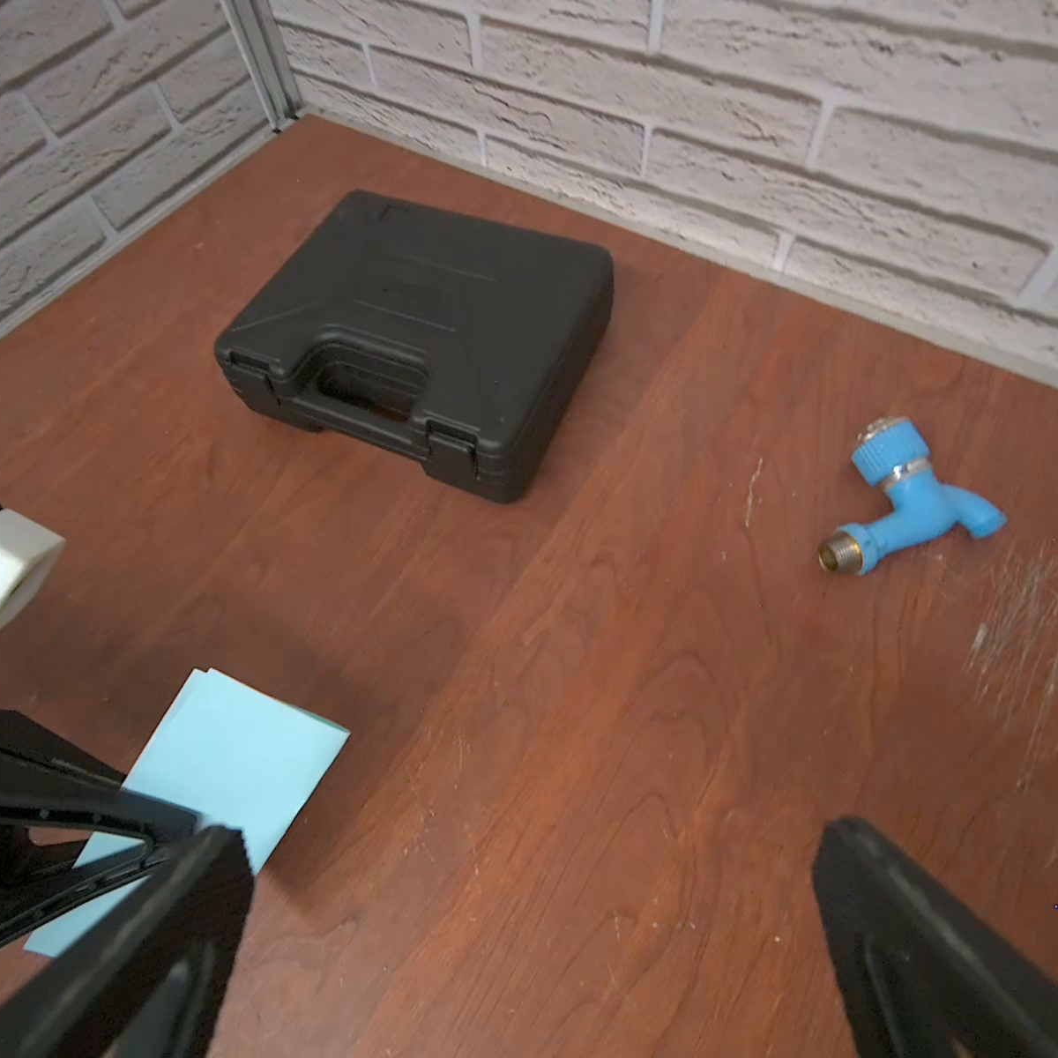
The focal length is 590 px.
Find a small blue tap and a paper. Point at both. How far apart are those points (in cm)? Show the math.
Small blue tap: at (891, 457), depth ≈ 35.9 cm
Paper: at (239, 755), depth ≈ 25.7 cm
Difference across the image ≈ 36.7 cm
Depth difference = 35.9 − 25.7 = 10.2 cm
Total distance = √(difference across the image² + depth difference²) = √(36.7² + 10.2²) = 38.1 cm
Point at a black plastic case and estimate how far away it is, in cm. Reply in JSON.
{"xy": [420, 332], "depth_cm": 38.6}
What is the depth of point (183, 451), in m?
0.448
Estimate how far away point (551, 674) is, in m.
0.347
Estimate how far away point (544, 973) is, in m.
0.280
